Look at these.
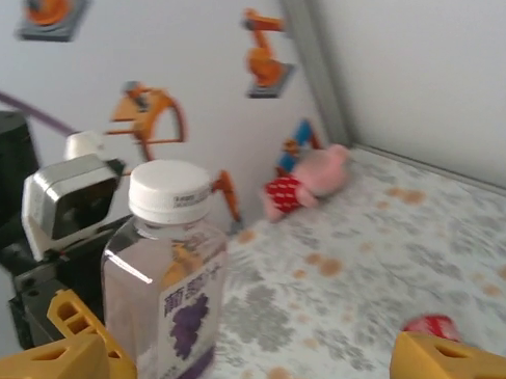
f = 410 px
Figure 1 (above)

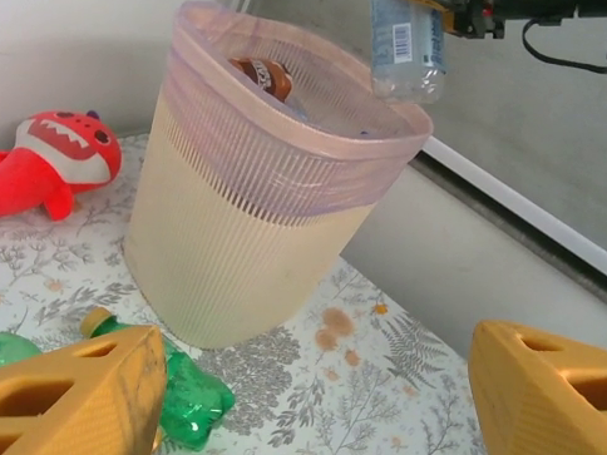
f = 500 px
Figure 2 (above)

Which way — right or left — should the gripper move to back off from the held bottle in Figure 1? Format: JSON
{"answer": "right"}
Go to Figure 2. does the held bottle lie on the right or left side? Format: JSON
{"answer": "right"}
